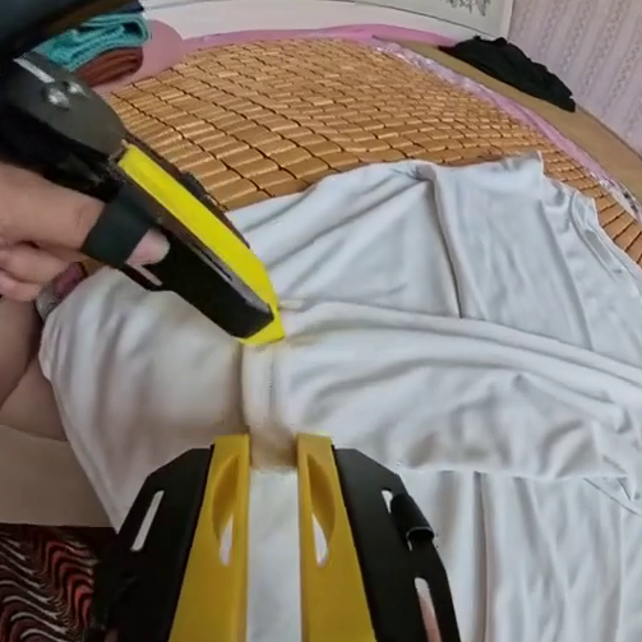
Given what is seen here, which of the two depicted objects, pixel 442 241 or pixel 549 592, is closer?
pixel 549 592

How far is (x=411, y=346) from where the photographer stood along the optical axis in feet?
0.821

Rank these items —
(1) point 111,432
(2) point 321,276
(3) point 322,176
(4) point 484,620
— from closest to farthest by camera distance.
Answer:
(4) point 484,620
(1) point 111,432
(2) point 321,276
(3) point 322,176

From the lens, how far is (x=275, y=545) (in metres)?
0.159

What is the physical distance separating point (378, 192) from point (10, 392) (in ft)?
1.338

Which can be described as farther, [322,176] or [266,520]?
[322,176]

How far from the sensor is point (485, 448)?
0.213 metres

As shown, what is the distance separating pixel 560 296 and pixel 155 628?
0.425 metres

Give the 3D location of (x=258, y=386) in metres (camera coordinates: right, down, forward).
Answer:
(-0.036, 0.037, 0.203)

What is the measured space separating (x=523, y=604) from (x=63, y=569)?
0.391m

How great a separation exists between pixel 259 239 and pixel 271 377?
5.04 inches

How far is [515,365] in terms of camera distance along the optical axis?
0.857 feet

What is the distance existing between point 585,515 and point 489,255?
0.248m

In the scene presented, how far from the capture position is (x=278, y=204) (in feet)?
1.053

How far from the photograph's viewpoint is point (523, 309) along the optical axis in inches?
12.29

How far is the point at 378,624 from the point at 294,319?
209mm

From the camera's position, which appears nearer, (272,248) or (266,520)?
(266,520)

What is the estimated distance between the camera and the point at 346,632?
0.155 feet

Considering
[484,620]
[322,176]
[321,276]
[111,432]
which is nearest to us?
[484,620]

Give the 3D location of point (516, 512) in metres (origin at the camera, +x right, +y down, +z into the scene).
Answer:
(0.131, 0.111, 0.191)

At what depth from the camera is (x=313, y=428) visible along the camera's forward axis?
0.201 metres

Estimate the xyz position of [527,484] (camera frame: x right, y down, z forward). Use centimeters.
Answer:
(14.4, 9.8, 20.4)

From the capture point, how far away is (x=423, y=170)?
0.403 meters
